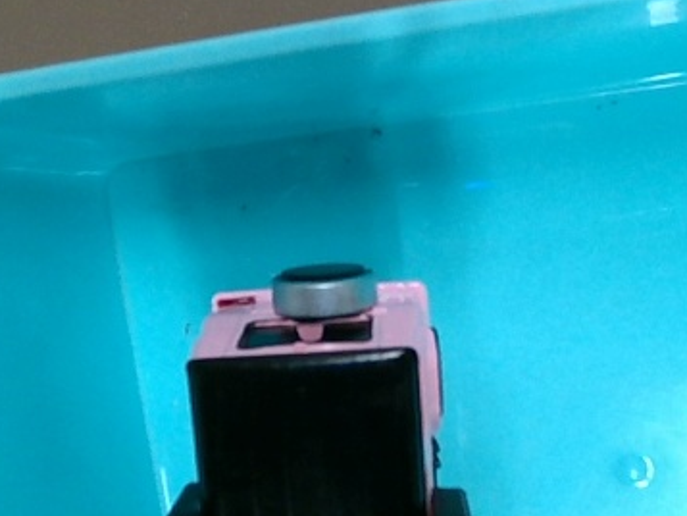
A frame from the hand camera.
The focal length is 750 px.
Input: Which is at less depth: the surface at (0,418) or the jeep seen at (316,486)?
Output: the jeep seen at (316,486)
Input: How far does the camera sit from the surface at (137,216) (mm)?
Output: 218 millimeters
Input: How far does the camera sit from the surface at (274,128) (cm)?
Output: 19.5 centimeters
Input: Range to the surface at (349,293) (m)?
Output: 0.147 meters
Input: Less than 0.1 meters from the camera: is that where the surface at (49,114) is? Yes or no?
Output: no
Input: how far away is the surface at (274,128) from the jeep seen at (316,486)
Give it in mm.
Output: 97 millimeters
